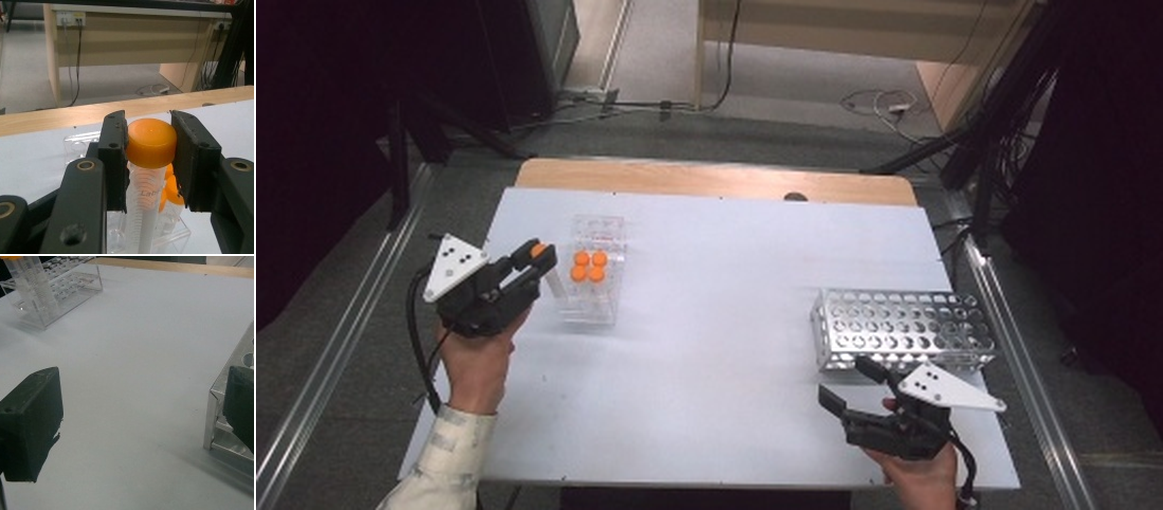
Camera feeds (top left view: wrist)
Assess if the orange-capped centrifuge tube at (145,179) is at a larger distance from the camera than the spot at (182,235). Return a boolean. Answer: false
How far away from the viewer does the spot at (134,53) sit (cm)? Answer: 163.2 cm
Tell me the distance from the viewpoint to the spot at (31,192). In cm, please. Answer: 29.5 cm
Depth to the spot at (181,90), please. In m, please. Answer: 2.140 m
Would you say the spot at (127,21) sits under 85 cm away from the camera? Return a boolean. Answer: false
